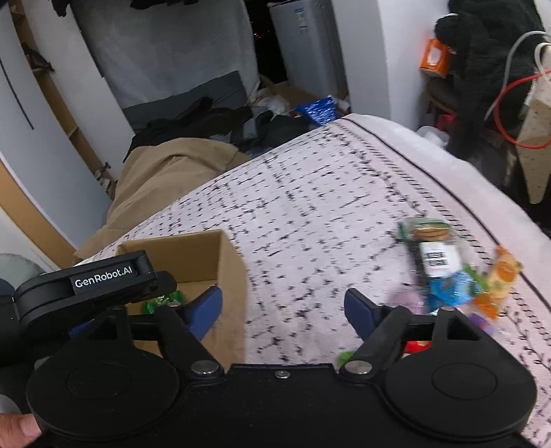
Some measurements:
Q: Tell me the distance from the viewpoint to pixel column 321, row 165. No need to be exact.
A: Roughly 45 cm
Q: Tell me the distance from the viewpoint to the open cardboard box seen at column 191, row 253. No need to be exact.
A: Roughly 30 cm
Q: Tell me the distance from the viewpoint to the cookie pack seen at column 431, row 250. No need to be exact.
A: Roughly 26 cm
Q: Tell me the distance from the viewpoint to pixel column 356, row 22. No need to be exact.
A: Roughly 64 cm
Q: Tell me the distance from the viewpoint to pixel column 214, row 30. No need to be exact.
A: Roughly 139 cm
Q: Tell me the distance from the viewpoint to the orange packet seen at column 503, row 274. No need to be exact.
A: Roughly 21 cm
